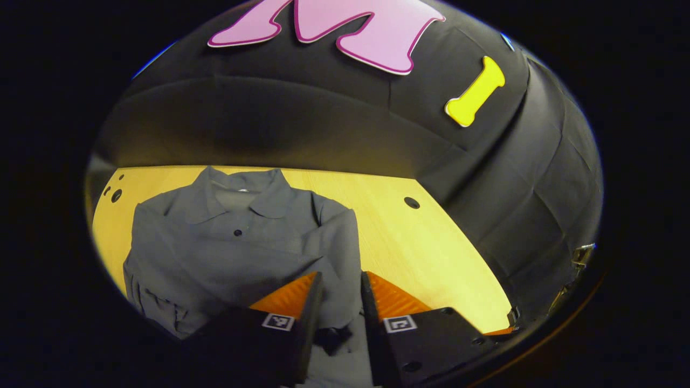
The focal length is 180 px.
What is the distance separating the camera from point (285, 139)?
1.021 feet

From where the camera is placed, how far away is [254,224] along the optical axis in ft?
0.840

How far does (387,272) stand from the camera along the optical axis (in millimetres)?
265

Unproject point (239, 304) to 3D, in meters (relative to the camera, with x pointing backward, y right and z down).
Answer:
(-0.147, -0.133, 0.152)

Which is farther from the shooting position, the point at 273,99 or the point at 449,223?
the point at 449,223

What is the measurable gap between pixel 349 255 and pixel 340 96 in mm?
307

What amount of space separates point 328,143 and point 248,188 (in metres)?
0.197

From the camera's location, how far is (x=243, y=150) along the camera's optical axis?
30.2 cm

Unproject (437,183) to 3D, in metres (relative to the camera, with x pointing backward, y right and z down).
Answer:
(-0.626, 0.379, -0.066)

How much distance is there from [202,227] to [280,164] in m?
0.232

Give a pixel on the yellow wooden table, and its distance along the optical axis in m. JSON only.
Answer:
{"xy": [431, 253], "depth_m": 0.333}

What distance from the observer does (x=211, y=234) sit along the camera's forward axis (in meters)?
0.210

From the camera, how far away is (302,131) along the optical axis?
0.305m

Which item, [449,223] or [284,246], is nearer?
[284,246]

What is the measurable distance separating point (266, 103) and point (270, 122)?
4.6 cm

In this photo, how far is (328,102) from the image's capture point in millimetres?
260

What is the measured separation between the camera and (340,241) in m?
0.281

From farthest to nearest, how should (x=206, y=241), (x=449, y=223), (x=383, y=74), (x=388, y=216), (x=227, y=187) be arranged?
1. (x=449, y=223)
2. (x=388, y=216)
3. (x=227, y=187)
4. (x=383, y=74)
5. (x=206, y=241)
